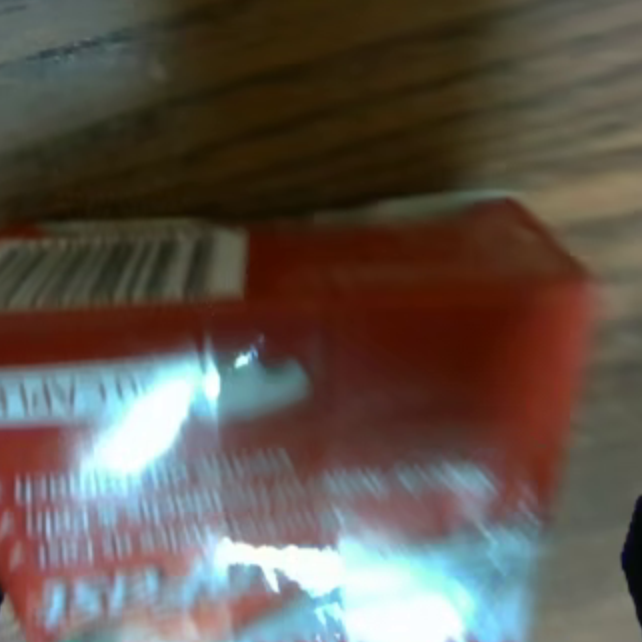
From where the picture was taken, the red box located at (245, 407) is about 0.069 m away.
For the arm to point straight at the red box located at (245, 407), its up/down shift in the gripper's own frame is 0.031 m up.
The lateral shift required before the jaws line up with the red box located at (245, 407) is 0.006 m to the left.
